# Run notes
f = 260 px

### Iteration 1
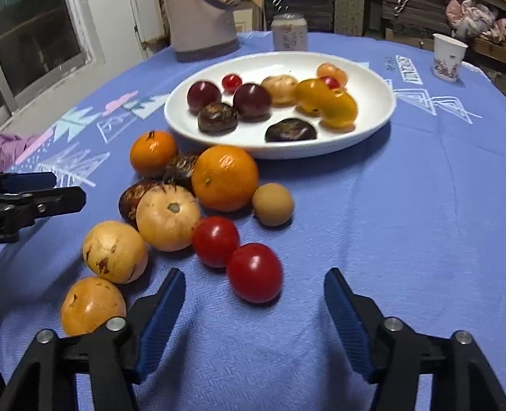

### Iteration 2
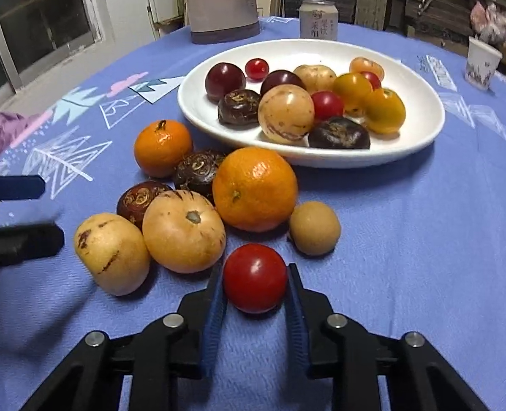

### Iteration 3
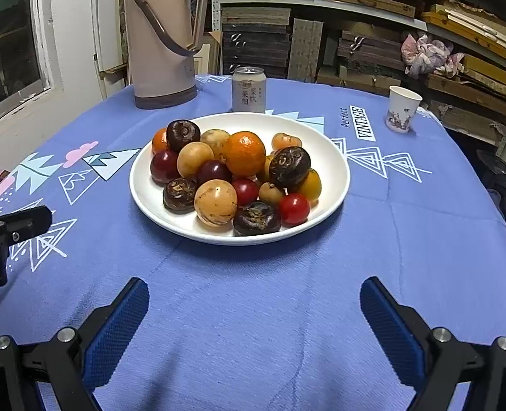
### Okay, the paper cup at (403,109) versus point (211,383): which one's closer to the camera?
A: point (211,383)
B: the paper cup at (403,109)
A

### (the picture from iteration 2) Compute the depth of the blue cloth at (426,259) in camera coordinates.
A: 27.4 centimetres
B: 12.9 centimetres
B

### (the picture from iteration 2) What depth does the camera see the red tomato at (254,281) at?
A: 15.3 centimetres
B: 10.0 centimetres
B

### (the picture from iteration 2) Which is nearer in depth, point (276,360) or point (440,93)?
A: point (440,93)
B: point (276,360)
B

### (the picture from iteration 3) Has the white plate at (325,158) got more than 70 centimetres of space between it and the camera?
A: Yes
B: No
B

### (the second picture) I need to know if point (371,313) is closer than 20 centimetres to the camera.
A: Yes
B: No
A

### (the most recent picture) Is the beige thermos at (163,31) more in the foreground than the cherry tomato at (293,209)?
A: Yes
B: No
B

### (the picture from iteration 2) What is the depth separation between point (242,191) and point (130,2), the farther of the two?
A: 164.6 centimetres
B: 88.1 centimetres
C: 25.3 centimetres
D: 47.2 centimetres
B

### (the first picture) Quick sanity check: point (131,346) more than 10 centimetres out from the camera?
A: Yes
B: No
B

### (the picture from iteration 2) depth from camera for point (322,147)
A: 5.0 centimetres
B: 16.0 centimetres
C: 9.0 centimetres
B

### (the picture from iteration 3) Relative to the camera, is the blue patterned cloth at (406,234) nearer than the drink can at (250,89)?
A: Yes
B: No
A

